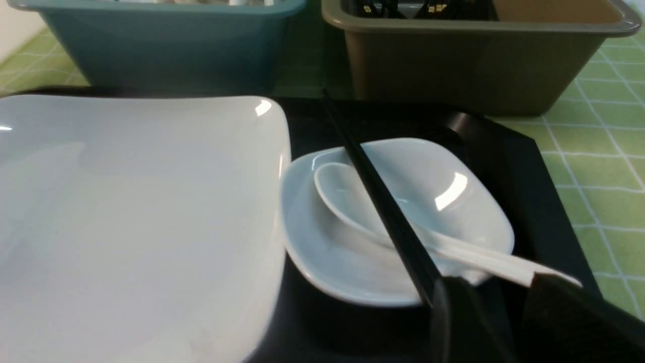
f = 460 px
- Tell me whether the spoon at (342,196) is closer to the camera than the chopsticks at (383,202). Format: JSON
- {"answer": false}
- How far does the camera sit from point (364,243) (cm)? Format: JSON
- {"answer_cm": 27.6}
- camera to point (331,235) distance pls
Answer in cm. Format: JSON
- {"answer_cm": 28.3}
